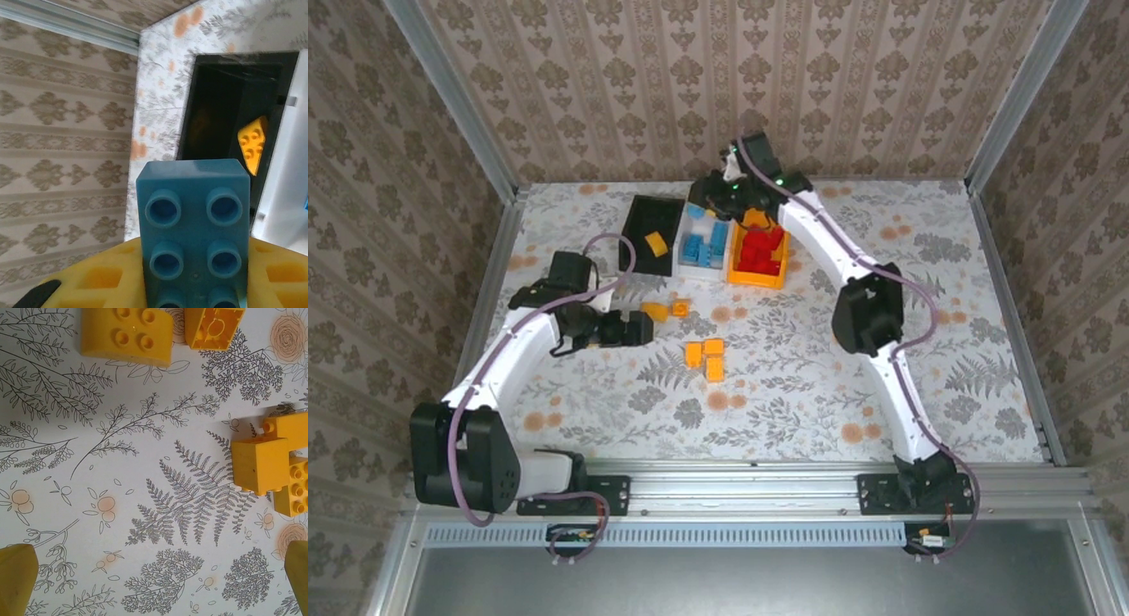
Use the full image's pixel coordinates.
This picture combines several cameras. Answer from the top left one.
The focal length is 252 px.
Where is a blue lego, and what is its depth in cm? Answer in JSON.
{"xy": [195, 231], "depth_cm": 7.2}
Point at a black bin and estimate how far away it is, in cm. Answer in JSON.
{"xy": [225, 96], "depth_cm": 29.2}
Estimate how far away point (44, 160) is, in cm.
52.6
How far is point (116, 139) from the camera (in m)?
0.619
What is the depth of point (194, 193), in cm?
7.0
